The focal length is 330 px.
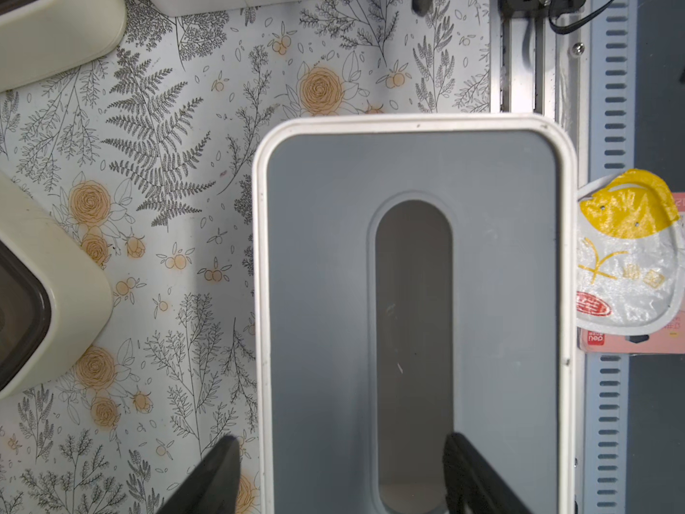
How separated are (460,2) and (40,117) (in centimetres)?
39.7

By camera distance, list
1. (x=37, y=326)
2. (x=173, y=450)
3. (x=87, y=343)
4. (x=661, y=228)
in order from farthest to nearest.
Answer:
(x=173, y=450), (x=87, y=343), (x=37, y=326), (x=661, y=228)

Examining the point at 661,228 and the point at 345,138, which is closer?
the point at 345,138

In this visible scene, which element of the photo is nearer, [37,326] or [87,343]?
[37,326]

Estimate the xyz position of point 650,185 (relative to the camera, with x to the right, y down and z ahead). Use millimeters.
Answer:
(184, -40, 199)

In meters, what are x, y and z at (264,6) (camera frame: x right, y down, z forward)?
(-0.071, -0.212, 0.299)

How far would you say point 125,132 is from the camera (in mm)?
301

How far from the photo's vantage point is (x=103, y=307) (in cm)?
28.2

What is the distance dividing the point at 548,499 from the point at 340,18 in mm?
348

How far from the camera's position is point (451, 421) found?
0.133 m

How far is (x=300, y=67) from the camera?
0.299 metres

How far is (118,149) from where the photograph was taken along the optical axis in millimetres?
302

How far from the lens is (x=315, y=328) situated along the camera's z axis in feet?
0.430

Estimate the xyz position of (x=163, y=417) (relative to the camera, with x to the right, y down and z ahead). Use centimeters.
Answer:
(-17.3, 14.5, 30.8)

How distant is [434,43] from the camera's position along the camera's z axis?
29.7cm

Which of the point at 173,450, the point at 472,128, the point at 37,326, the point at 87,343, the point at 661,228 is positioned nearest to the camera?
the point at 472,128

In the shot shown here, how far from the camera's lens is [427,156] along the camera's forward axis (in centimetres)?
12.5

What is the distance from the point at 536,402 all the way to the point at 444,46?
0.285 meters

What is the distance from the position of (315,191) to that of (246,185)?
19.6 centimetres

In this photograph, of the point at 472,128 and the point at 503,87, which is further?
the point at 503,87

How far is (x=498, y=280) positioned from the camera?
0.423ft

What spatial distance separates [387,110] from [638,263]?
0.214 metres

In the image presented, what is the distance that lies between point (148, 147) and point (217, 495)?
0.309m
